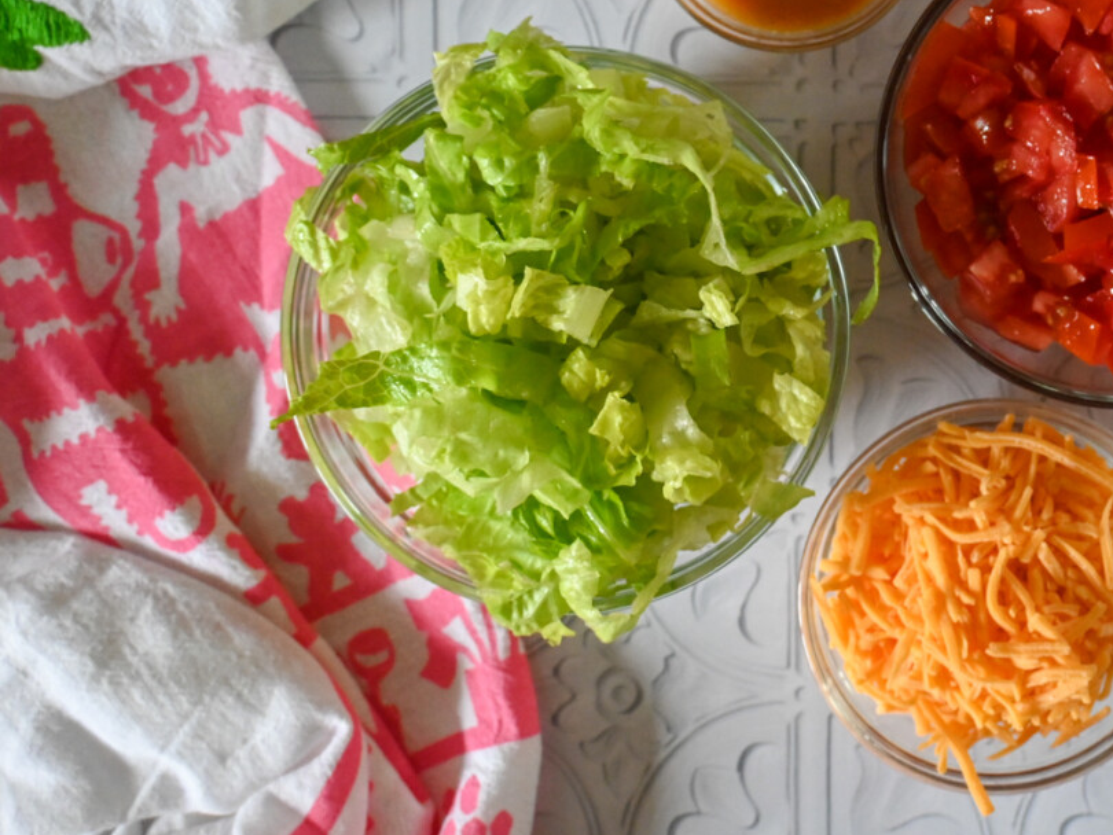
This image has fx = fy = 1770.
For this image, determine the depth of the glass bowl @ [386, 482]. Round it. Estimated at 52 cm.
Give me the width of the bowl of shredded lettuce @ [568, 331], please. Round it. About 16 cm, judging by the image.
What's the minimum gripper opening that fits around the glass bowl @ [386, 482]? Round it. roughly 16 cm
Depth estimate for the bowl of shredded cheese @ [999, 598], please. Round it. About 49 cm.
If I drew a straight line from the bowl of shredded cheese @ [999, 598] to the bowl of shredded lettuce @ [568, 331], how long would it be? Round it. Best guess: 15 cm.
